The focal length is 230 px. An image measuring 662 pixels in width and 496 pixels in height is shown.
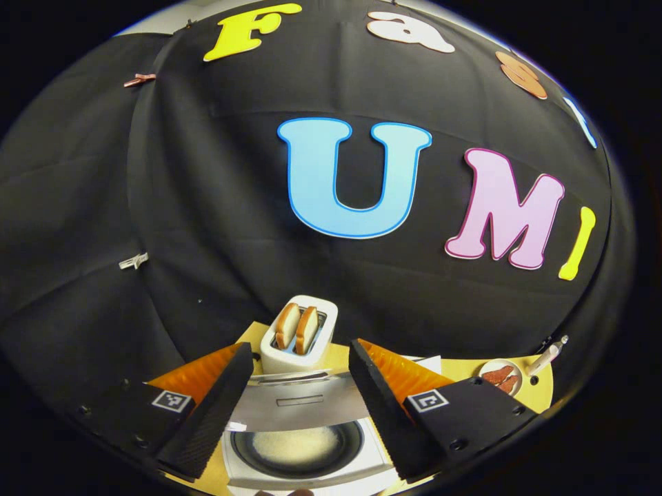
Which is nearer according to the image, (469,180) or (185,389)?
(185,389)

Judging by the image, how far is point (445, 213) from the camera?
452mm

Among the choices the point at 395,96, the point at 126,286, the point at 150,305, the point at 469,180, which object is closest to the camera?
the point at 395,96

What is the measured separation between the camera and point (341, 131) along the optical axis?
1.368ft

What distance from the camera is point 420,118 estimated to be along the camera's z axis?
1.225 ft

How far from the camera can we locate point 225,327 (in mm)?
701

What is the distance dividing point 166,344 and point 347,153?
100.0 centimetres

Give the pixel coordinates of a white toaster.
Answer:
(295, 361)

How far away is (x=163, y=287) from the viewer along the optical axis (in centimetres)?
59.4

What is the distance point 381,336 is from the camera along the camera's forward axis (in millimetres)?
609

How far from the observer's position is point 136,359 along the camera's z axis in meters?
0.479

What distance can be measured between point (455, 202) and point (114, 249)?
943 mm

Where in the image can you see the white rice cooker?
(303,475)

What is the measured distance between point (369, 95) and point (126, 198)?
29.37 inches

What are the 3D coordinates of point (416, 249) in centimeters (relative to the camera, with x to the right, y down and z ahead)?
(20.5, 0.4, 49.7)

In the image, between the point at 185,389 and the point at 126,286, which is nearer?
the point at 185,389

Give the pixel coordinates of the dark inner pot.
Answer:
(296, 446)

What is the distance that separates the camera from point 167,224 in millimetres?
532

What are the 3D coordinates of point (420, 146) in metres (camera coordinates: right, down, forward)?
(0.201, -0.245, 0.402)

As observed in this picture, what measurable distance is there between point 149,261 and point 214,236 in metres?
0.291
